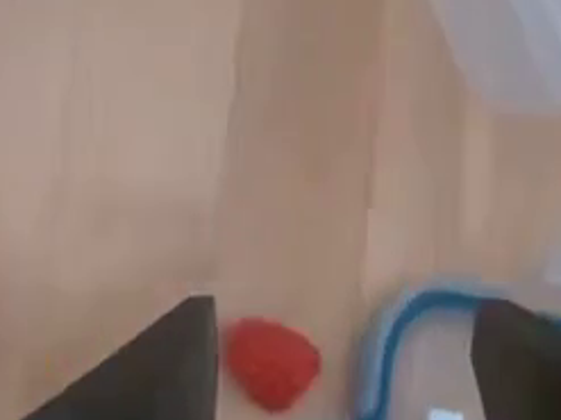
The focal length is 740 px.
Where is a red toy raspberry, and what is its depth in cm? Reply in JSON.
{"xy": [271, 355], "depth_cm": 20.4}
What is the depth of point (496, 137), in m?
0.254
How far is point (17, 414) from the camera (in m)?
0.192
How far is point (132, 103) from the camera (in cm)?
21.3
